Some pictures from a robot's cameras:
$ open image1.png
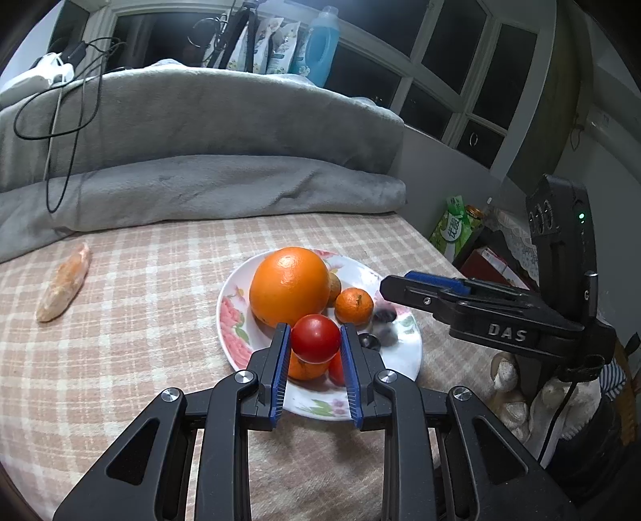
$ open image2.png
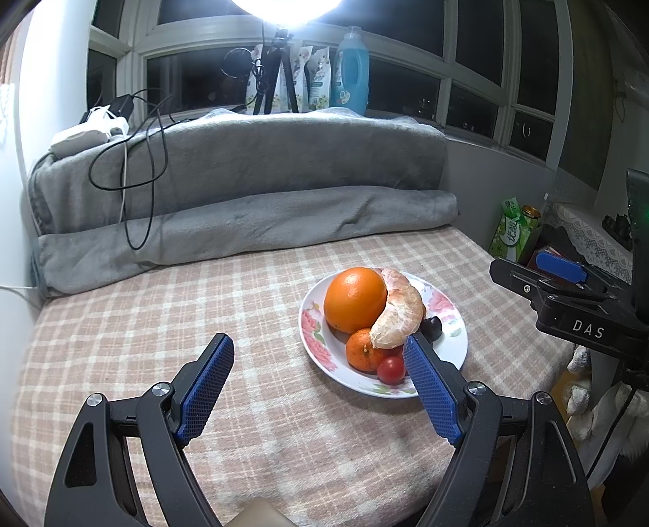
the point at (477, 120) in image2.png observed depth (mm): 1353
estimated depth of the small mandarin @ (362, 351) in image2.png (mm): 214
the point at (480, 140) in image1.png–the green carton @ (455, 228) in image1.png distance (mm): 1455
